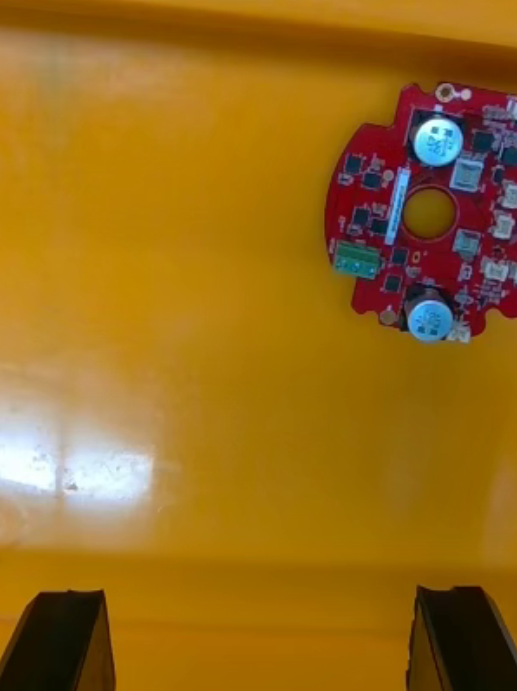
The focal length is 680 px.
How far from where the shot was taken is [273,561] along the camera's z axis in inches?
12.62

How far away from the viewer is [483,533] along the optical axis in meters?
0.318

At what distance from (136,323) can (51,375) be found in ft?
0.137

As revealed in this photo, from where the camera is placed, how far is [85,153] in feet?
0.776

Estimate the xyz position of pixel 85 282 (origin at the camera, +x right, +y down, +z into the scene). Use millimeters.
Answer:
(-65, -24, 257)

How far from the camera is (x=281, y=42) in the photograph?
0.222 m

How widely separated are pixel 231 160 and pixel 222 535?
0.167m

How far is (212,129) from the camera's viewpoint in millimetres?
234

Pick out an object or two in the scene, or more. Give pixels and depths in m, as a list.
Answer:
- yellow bin (127, 269): 0.256 m

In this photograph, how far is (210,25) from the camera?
202 millimetres

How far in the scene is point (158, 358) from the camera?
273mm

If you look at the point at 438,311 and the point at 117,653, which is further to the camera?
the point at 117,653

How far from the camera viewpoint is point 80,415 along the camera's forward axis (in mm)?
283

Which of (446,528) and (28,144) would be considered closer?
(28,144)

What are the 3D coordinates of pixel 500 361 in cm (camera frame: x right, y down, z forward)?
(9.9, 0.7, 27.9)

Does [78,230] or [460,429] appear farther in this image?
[460,429]

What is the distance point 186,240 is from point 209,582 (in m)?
0.165

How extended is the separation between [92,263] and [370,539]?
0.175 m
